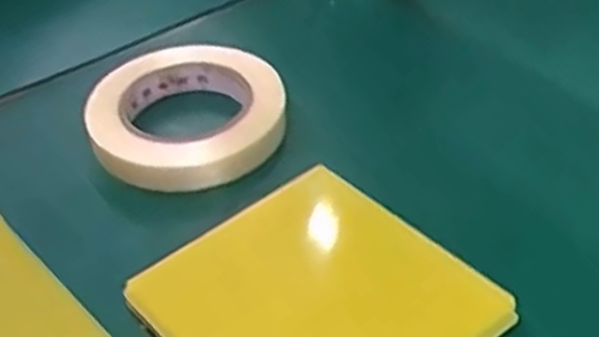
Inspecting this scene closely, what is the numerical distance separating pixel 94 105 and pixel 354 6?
0.236m

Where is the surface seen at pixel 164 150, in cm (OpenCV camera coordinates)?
(-8.0, -1.1, 52.0)

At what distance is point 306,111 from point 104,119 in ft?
0.741

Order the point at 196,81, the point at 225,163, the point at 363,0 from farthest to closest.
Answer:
the point at 363,0 > the point at 196,81 > the point at 225,163

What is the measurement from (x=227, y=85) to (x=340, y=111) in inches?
6.83

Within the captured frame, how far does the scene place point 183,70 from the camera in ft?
1.842

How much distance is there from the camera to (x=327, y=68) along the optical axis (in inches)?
27.30

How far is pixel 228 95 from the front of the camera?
1.873ft

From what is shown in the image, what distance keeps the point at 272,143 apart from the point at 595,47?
1.332 feet

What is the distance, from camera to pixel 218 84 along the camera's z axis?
56.7cm

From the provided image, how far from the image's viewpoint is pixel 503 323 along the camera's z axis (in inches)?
15.95

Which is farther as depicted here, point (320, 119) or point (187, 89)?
point (320, 119)

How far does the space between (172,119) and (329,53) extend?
0.160 m

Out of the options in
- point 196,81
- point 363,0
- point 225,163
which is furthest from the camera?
point 363,0

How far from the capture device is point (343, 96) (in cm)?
71.5

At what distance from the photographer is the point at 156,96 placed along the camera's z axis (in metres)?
0.572

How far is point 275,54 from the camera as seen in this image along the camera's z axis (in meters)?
0.675

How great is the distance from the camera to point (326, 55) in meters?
0.687

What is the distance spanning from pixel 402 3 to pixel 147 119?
227 mm

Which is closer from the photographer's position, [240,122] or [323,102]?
[240,122]

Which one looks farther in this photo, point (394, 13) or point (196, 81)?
point (394, 13)

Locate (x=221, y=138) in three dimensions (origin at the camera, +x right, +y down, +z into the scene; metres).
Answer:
(-0.046, -0.018, 0.519)

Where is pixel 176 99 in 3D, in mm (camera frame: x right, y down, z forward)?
(-81, -45, 579)
